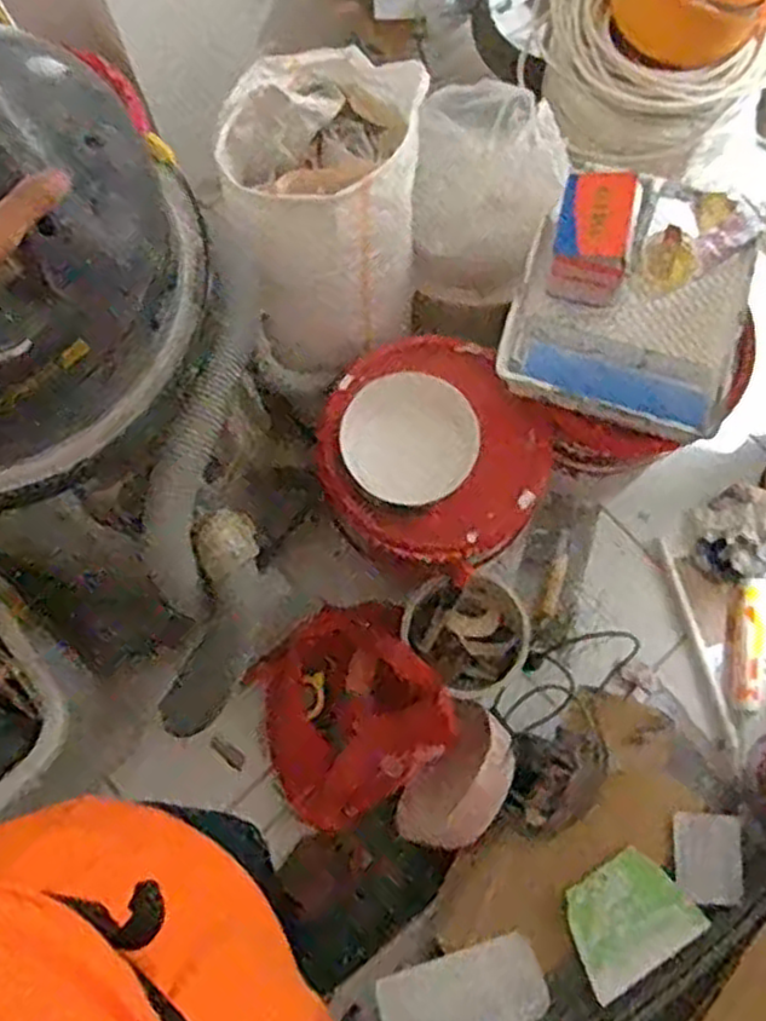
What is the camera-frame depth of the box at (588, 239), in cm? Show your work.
Edges: (605, 172), (581, 304)
Actual size across the line of sight ≈ 17.3 cm
Apparent size = √((605 − 581)² + (304 − 172)²) = 134 px
Focal length ≈ 850 px
Depth = focal length × actual size ÷ apparent size = 850 × 17.3 ÷ 134 = 109.7 cm
